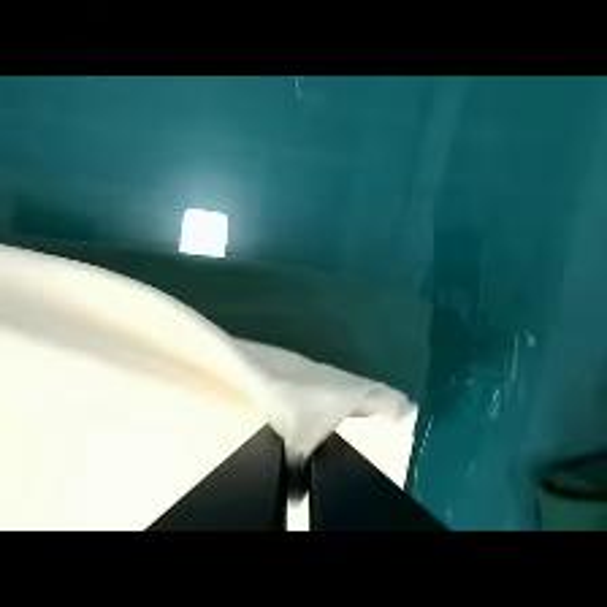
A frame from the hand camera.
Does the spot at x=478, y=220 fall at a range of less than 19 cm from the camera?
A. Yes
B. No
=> B
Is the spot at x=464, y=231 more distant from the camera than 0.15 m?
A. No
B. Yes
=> B
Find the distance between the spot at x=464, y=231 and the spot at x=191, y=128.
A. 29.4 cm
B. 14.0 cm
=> B
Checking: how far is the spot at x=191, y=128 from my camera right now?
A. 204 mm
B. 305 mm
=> B
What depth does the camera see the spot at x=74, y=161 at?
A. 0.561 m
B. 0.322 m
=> B
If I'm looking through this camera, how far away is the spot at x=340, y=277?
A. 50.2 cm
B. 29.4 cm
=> B
